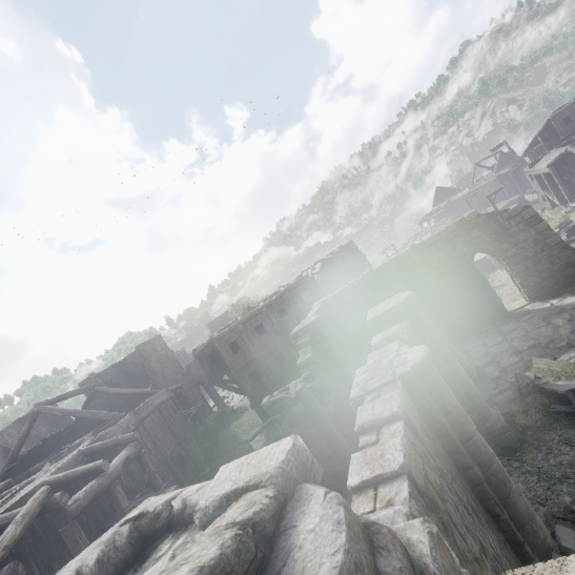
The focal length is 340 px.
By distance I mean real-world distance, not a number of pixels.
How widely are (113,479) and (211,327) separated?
4253cm

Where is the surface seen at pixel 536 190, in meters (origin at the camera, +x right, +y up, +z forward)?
(29.34, 11.33, 39.25)

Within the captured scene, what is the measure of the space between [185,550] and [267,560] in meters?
0.34

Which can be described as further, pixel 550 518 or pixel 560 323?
pixel 560 323

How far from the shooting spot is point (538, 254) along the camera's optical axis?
1769 cm

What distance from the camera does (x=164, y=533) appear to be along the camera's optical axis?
2.14 metres

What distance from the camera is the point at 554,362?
1228 centimetres

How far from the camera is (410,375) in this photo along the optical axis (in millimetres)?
5830

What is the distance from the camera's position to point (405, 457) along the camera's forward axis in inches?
156

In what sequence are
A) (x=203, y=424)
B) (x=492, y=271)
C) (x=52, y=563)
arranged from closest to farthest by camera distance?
1. (x=52, y=563)
2. (x=203, y=424)
3. (x=492, y=271)

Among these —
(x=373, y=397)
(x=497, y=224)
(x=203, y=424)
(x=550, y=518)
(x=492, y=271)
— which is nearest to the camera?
(x=373, y=397)

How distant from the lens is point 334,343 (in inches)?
755

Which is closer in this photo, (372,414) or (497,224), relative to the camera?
(372,414)

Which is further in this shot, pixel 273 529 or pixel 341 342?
pixel 341 342

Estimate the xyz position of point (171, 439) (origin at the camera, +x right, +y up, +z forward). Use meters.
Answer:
(-7.33, -9.70, 21.50)

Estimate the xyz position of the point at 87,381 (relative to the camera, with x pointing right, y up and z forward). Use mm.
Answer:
(-18244, -8592, 30985)

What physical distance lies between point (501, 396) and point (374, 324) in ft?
22.9

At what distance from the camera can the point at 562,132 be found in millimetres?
40825

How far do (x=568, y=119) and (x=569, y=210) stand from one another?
75.3 feet

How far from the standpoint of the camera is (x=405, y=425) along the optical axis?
15.5ft

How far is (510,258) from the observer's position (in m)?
18.1

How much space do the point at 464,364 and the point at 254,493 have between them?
15278 millimetres

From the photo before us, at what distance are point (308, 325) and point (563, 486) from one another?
10903mm
